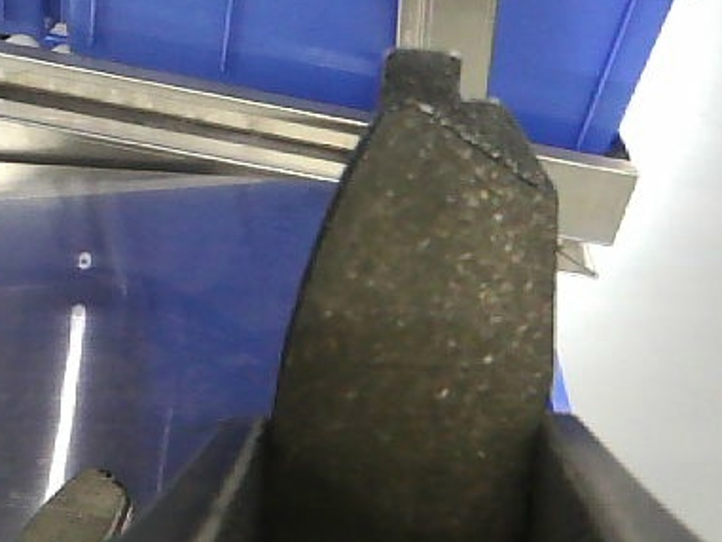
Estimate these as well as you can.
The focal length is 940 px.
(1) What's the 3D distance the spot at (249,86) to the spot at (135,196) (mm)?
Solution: About 154 mm, straight-line.
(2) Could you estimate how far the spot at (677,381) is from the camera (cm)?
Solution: Maybe 168.9 cm.
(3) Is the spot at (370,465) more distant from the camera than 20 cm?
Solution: No.
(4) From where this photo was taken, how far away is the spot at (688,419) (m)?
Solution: Its depth is about 1.606 m.
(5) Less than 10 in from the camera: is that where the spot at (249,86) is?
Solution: No.
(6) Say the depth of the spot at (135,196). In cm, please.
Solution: About 62.6 cm.
